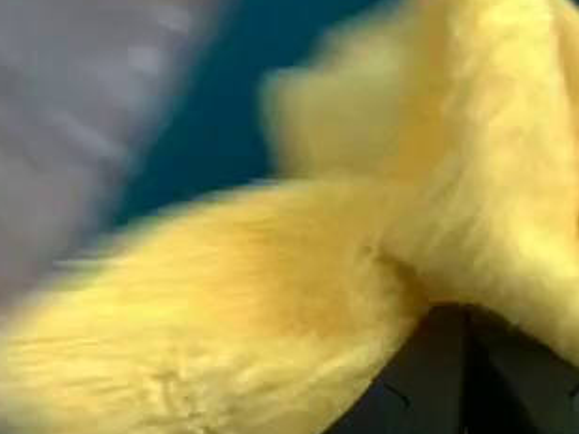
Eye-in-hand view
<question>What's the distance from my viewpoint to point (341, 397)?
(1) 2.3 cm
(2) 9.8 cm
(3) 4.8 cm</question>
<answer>(2) 9.8 cm</answer>
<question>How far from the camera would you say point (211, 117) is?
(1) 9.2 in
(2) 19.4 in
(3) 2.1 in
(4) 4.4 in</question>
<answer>(1) 9.2 in</answer>
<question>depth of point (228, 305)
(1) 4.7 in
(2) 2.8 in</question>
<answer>(1) 4.7 in</answer>
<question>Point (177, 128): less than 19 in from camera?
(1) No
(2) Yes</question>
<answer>(2) Yes</answer>
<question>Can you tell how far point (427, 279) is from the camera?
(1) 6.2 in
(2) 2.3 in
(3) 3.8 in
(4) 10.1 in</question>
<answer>(3) 3.8 in</answer>
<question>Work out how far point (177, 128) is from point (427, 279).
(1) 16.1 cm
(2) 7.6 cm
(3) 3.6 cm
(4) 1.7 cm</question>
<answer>(1) 16.1 cm</answer>
